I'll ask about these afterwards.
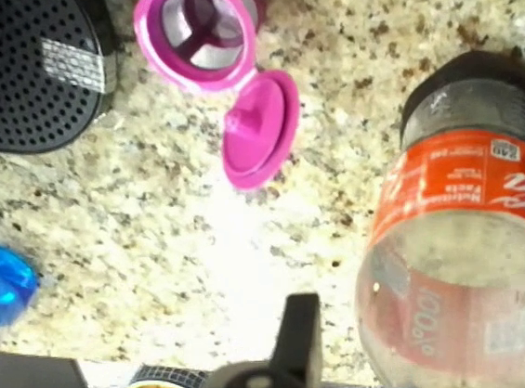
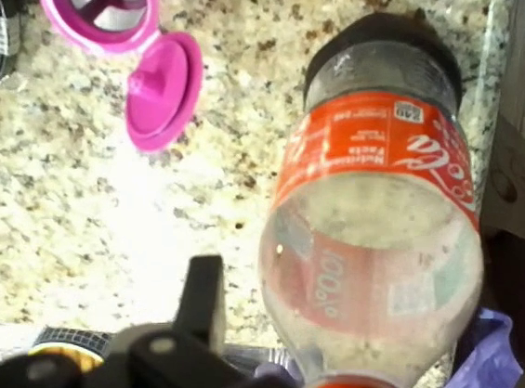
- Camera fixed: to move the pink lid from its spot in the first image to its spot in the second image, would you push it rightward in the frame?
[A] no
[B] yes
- A
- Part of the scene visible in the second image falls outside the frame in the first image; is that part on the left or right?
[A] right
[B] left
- A
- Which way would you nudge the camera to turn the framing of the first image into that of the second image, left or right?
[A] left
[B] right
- B
